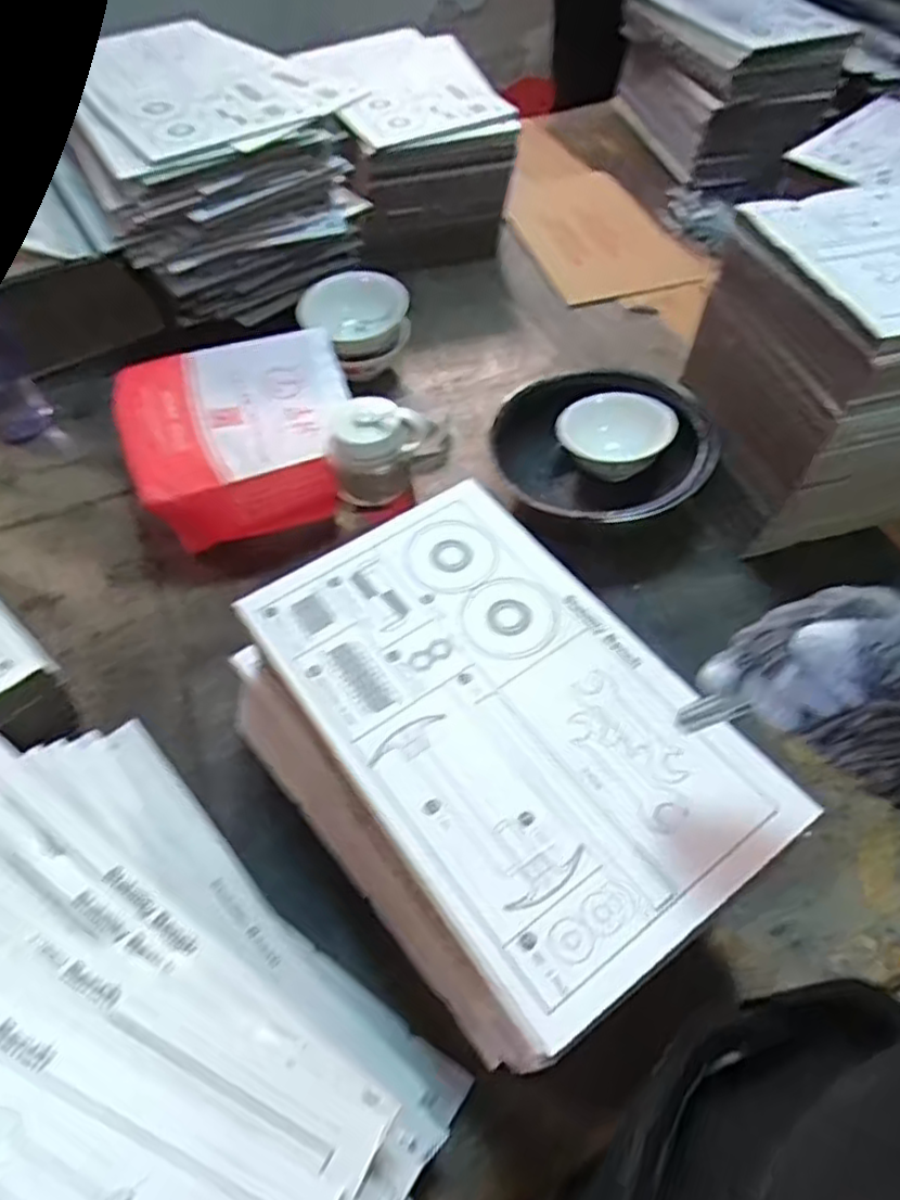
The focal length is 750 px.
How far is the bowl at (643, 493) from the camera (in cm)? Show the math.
Endpoints: (488, 447), (718, 447)
Actual span: about 27.0 cm
Span in the image = 718 - 488 = 230 px
Depth = focal length * actual span / span in the image = 750 * 27.0 / 230 = 88.0 cm
